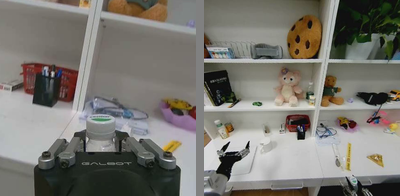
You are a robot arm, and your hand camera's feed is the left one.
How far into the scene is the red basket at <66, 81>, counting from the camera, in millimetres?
689 millimetres.

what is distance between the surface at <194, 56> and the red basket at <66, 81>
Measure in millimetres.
It comes to 566 millimetres.

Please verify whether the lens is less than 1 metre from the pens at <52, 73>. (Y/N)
Y

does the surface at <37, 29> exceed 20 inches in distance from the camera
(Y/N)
Y

